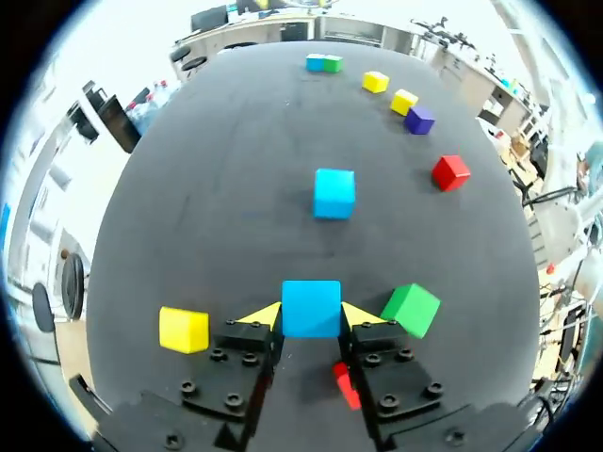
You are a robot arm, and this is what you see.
Need depth of point (x=388, y=222) from the camera. Use mm. ~173mm
Let me know the depth of point (x=387, y=285). Use mm. ~151mm
Less than 420mm between the lens and point (x=390, y=97)? (yes/no) yes
From the camera's point of view, is point (x=282, y=209) or point (x=302, y=63) farther away? point (x=302, y=63)
Need depth of point (x=157, y=305) from the camera. Use mm. ~138mm
Report the depth value at point (x=395, y=192). Use mm. ~186mm
